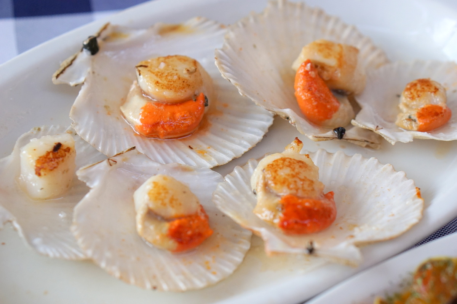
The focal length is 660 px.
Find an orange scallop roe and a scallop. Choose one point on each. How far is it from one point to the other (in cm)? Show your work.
Orange scallop roe: pixel (171, 118), depth ≈ 33.0 cm
Scallop: pixel (119, 76), depth ≈ 35.6 cm
Gap across the image ≈ 3.9 cm
Depth gap = 35.6 − 33.0 = 2.6 cm
Total distance = √(gap across the image² + depth gap²) = √(3.9² + 2.6²) = 4.7 cm
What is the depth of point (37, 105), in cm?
34.2
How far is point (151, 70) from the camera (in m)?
0.337
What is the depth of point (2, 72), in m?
0.338
